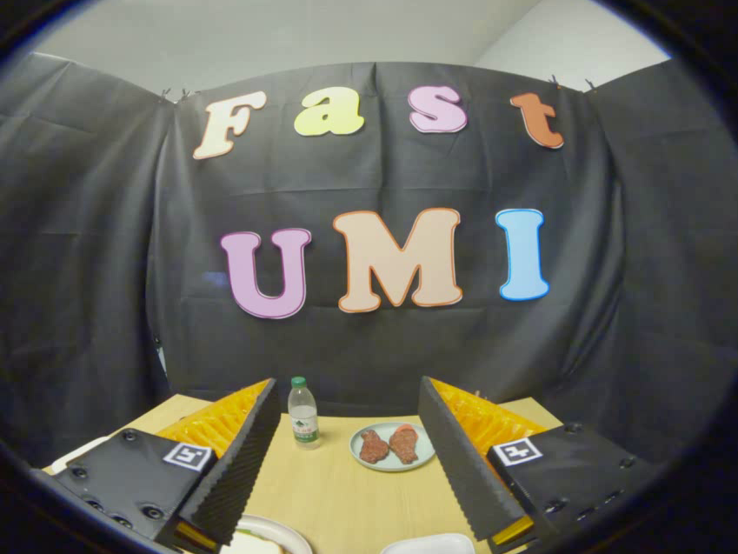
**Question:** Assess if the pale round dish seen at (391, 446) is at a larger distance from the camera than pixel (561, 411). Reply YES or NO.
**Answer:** NO

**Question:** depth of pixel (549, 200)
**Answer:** 79.2 centimetres

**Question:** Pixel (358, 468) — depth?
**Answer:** 50.7 centimetres

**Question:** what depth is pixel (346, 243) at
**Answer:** 84.6 centimetres

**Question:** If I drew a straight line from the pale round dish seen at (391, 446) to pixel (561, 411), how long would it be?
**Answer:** 73.6 centimetres

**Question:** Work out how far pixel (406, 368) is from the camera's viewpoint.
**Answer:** 84.9 centimetres

